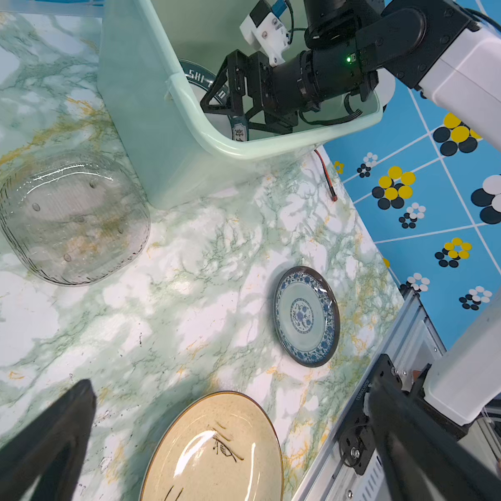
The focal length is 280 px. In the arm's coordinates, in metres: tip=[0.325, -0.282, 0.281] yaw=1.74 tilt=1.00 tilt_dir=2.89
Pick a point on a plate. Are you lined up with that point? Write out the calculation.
Plate: at (217, 458)
Where the gripper would land if lowered straight down: (93, 374)
Error right in the picture ≈ 0.154 m
Error up in the picture ≈ -0.088 m
Picture right, in the arm's axes = (cos(yaw), sin(yaw)) = (cos(1.74), sin(1.74)) = (-0.168, 0.986)
Picture up, in the arm's axes = (-sin(yaw), cos(yaw)) = (-0.986, -0.168)
Move = error right × picture right + error up × picture up = 0.154 × (-0.168, 0.986) + (-0.088) × (-0.986, -0.168) = (0.061, 0.167) m
Target = tip + move = (0.325, -0.282) + (0.061, 0.167) = (0.386, -0.115) m
Distance to move = √(0.061² + 0.167²) = 0.178 m
Lined up (within 0.02 m)? 0.178 ≥ 0.02, so no
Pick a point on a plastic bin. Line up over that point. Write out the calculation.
Plastic bin: at (189, 162)
Where the gripper would land if lowered straight down: (93, 374)
Error right in the picture ≈ 0.034 m
Error up in the picture ≈ 0.180 m
Picture right, in the arm's axes = (cos(yaw), sin(yaw)) = (cos(1.74), sin(1.74)) = (-0.168, 0.986)
Picture up, in the arm's axes = (-sin(yaw), cos(yaw)) = (-0.986, -0.168)
Move = error right × picture right + error up × picture up = 0.034 × (-0.168, 0.986) + 0.180 × (-0.986, -0.168) = (-0.183, 0.003) m
Target = tip + move = (0.325, -0.282) + (-0.183, 0.003) = (0.142, -0.279) m
Distance to move = √((-0.183)² + 0.003²) = 0.183 m
Lined up already (within 0.02 m)? 0.183 ≥ 0.02, so no
